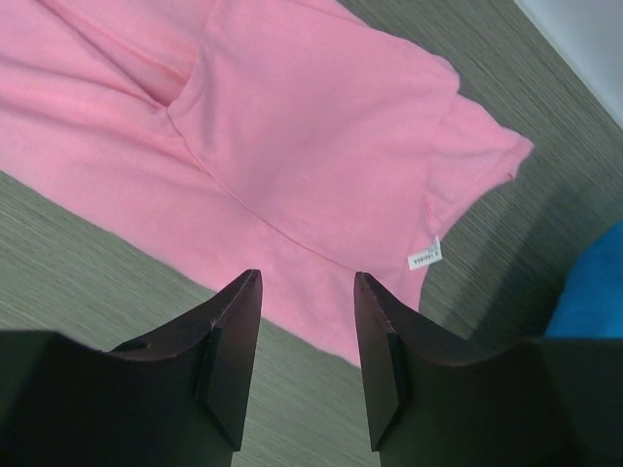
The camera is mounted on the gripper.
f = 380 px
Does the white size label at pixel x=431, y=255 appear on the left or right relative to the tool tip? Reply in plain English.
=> To bring the tool in line with the white size label at pixel x=431, y=255, nudge it right.
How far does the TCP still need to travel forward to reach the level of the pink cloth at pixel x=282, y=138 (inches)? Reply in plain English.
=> The forward offset of the pink cloth at pixel x=282, y=138 from the gripper's fingertips along the approach axis is 6.0 in.
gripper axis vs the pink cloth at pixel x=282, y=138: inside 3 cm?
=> no
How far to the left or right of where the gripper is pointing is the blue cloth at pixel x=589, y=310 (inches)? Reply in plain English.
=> The arm's lateral step to align the jaws with the blue cloth at pixel x=589, y=310 is 6.9 in right.
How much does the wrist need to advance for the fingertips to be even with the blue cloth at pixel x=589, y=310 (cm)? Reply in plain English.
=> For the fingertips to be even with the blue cloth at pixel x=589, y=310, the arm must advance 3.3 cm.
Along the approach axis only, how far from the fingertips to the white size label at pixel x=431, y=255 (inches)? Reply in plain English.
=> Projected onto the approach axis, the distance from the fingertips to the white size label at pixel x=431, y=255 comes to 4.3 in.
